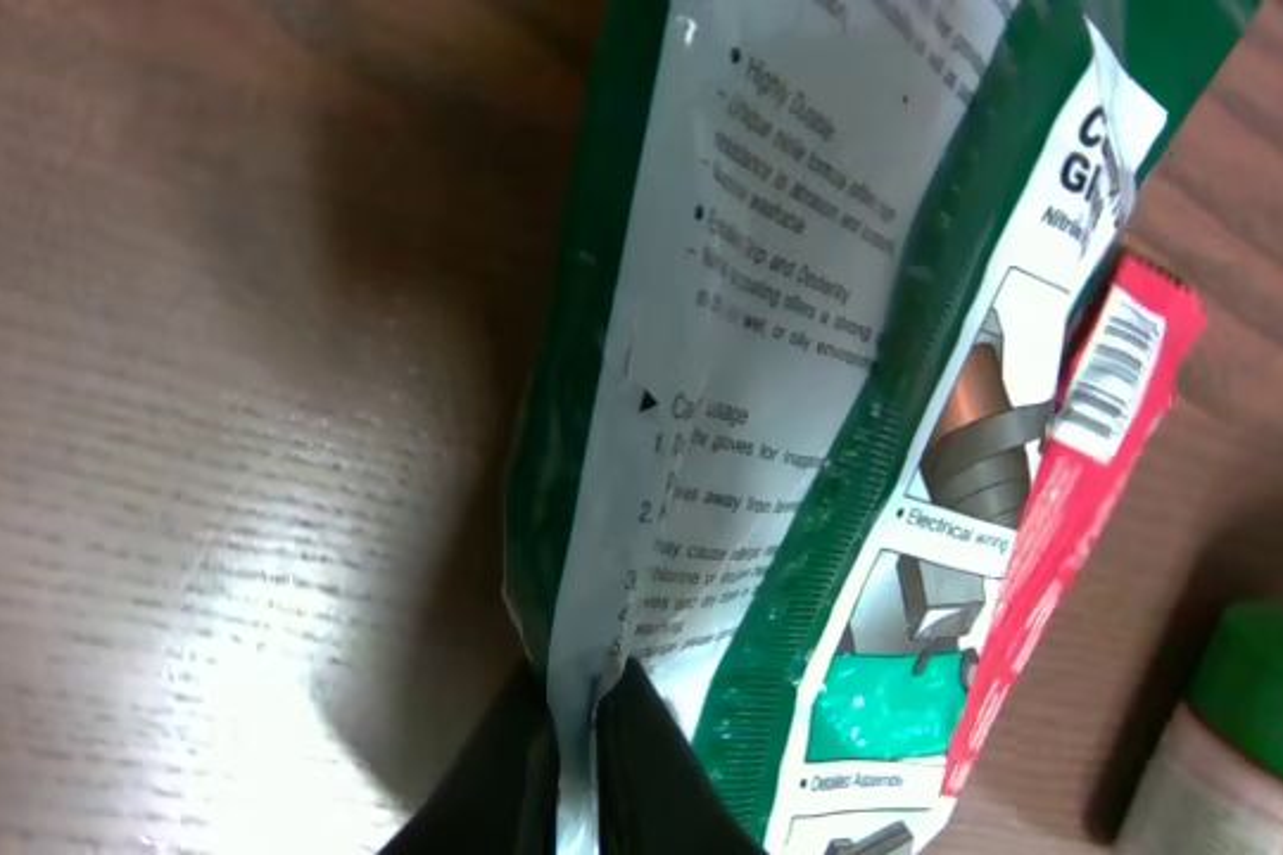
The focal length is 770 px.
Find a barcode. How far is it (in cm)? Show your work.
Position in the image: (1113, 378)
Opposite edges: (1084, 450), (1140, 306)
Size in the image = √((1140 - 1084)² + (450 - 306)²) = 155 px
True size ≈ 3.1 cm
Distance from the camera = focal length × true size / size in the image = 770 × 3.1 / 155 = 15.4 cm
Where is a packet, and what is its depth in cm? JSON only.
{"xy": [863, 162], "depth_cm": 12.2}
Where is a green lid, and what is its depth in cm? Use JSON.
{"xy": [1255, 692], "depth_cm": 17.1}
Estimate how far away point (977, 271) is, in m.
0.133
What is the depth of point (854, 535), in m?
0.138
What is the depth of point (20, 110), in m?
0.110
